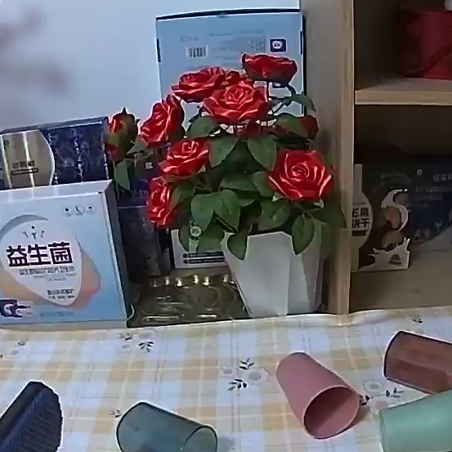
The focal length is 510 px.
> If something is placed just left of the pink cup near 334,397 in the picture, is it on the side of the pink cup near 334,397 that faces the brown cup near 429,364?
no
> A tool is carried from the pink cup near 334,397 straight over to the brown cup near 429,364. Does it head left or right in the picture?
right
